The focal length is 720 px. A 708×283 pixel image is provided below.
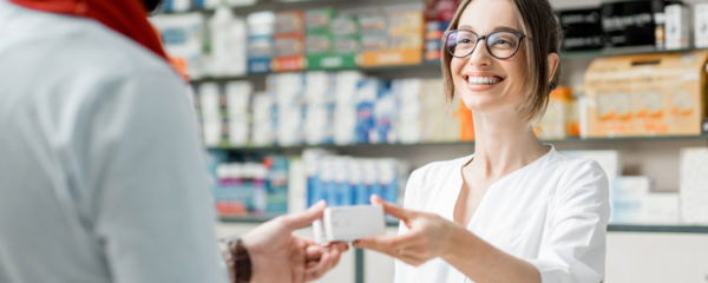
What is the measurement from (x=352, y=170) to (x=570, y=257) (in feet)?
8.57

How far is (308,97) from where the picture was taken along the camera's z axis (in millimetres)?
4164

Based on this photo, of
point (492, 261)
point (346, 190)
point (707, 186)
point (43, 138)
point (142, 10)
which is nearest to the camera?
point (43, 138)

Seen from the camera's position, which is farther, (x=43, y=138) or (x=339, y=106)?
(x=339, y=106)

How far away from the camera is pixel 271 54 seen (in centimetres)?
434

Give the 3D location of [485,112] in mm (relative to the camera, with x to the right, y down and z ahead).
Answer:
(309, -68, 1679)

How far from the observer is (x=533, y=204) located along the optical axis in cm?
161

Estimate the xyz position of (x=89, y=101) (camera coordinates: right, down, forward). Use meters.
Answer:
(-0.25, -0.04, 0.68)

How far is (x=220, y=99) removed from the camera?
443 centimetres

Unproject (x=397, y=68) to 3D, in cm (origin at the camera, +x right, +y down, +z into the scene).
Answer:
(26, -44, 432)

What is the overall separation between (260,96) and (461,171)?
2.64 m

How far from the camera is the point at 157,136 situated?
70 cm

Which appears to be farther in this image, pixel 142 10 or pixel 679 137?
pixel 679 137

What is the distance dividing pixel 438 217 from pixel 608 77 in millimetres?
2549

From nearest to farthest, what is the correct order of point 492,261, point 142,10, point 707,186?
point 142,10 < point 492,261 < point 707,186

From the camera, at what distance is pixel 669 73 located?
3.40 metres

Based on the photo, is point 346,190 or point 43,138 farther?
point 346,190

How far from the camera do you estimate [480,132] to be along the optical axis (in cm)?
178

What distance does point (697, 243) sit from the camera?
3.18 meters

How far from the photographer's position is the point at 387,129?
404 cm

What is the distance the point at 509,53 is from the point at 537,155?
0.89 feet

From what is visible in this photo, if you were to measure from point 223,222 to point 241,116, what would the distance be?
2.13 ft

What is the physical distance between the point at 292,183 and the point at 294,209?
153 mm
